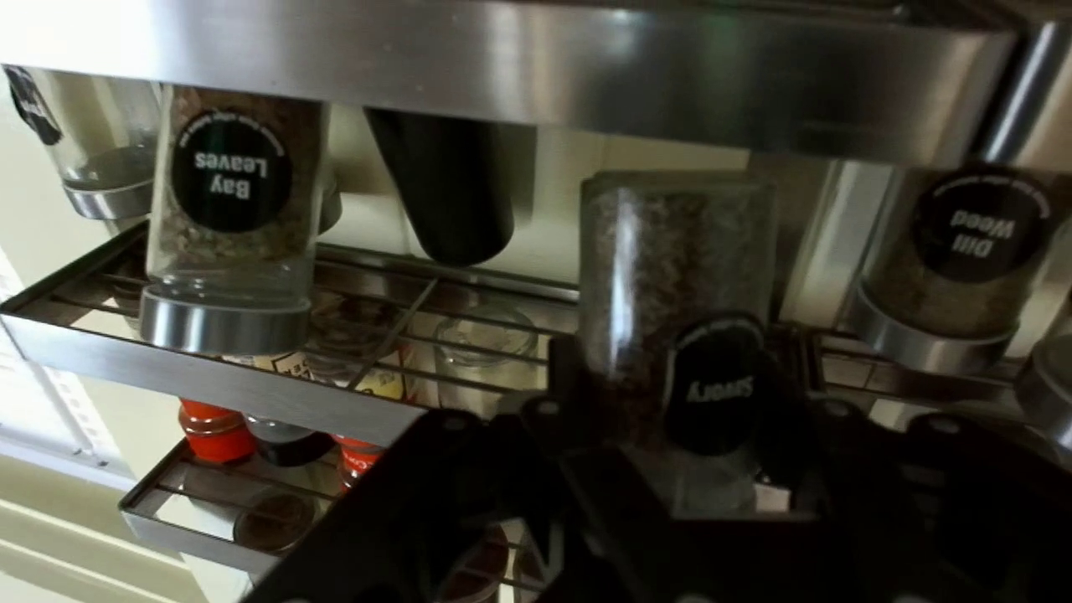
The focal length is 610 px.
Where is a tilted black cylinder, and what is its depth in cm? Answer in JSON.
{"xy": [451, 193], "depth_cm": 20.1}
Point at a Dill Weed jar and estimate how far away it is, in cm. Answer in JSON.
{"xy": [956, 250], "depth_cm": 15.8}
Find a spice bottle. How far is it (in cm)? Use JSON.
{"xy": [654, 276], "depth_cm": 12.7}
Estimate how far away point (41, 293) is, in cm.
25.4
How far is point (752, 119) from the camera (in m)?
0.120
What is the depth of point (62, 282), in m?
0.261
